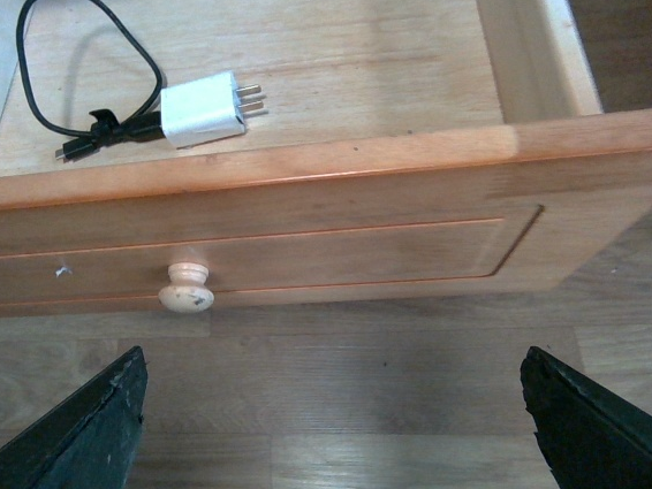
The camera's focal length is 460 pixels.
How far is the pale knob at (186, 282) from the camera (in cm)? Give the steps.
Real size ≈ 2.2 cm
Endpoints: (186, 262), (186, 312)
Size in pixels = 312 - 262 = 50 px
Depth = focal length * real size / size in pixels = 460 * 2.2 / 50 = 20.2 cm
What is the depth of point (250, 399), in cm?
51.5
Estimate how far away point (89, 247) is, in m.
0.195
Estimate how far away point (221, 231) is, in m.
0.181
